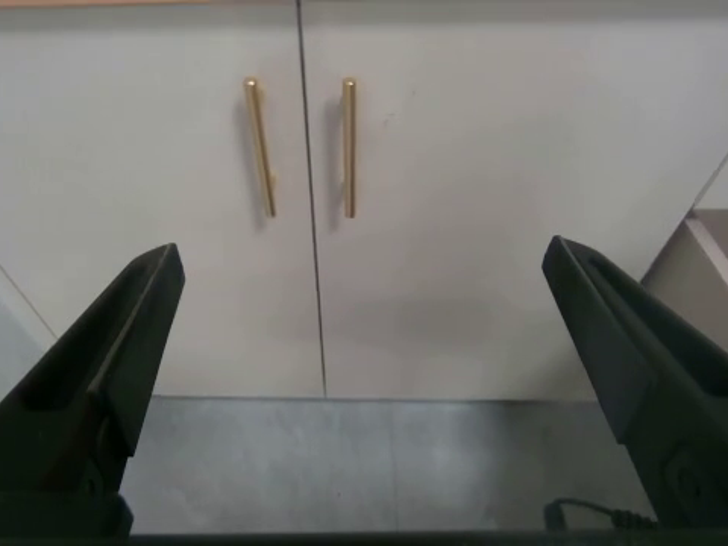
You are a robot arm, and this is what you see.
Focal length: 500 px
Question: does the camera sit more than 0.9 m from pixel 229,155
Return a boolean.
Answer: false

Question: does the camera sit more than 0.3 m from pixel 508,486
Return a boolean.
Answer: true

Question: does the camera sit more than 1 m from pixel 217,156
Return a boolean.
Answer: false

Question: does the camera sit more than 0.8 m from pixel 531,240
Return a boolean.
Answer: false

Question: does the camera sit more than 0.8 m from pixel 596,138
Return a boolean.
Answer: false

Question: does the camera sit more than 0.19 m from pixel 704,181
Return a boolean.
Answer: true

